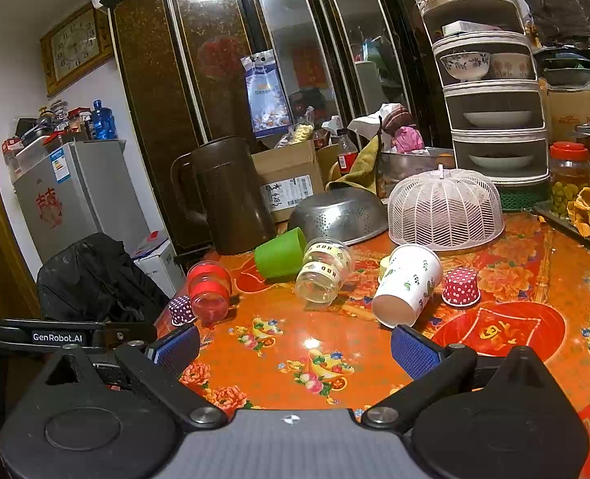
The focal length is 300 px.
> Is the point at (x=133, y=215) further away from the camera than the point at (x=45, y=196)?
yes
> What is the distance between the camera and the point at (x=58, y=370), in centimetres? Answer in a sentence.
Its depth is about 6.4 cm.
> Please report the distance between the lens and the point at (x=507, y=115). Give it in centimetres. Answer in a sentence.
Its depth is about 45.6 cm.
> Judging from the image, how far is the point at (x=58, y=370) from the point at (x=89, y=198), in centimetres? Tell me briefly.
Straight line: 150.2 cm.
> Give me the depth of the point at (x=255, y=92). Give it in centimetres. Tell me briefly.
109.4 cm.
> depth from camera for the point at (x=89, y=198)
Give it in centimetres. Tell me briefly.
About 121.7 cm from the camera.
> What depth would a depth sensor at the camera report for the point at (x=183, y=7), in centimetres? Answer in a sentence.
I'd say 97.8 cm.
